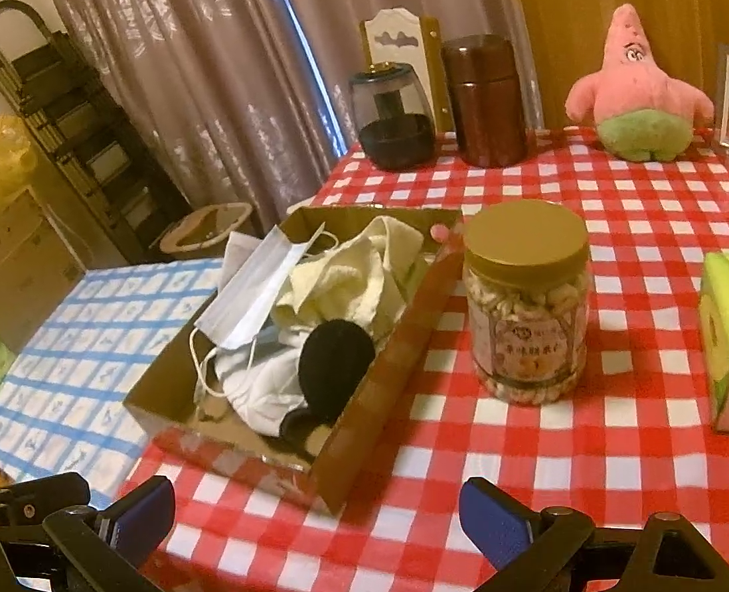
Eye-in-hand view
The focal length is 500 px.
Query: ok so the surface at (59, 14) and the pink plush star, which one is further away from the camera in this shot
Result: surface at (59, 14)
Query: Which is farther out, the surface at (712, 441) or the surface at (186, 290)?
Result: surface at (186, 290)
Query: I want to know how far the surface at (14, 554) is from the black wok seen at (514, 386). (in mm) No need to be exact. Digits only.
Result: Black wok not found.
